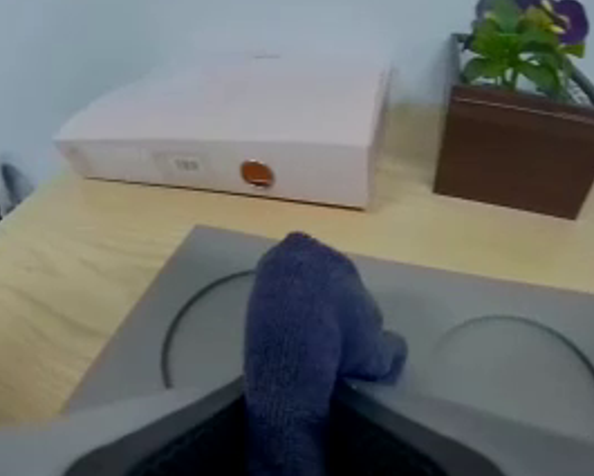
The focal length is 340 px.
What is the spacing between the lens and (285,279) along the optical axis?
9.9cm

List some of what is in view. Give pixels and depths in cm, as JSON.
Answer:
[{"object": "dark blue cloth", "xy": [299, 317], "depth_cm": 9.4}]

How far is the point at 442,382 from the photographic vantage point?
0.12 metres

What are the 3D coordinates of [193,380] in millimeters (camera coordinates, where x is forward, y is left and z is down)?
(131, 42, 59)

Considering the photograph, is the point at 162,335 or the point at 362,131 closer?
the point at 162,335

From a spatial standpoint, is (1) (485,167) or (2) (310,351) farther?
(1) (485,167)

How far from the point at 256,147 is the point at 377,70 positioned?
0.590ft

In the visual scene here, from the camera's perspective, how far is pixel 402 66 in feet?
1.26

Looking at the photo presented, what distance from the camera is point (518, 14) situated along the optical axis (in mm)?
194

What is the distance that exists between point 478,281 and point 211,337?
12.7cm

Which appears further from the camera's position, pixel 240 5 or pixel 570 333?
pixel 240 5

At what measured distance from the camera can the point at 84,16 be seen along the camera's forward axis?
18.21 inches

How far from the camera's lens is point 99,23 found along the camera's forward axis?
465mm

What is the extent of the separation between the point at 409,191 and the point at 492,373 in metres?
0.19

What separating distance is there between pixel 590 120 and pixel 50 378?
39.9 centimetres

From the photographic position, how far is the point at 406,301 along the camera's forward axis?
14.9 cm

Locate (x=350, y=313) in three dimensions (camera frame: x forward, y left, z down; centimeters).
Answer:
(10.1, -1.6, 2.3)

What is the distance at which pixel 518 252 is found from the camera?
8.80 inches
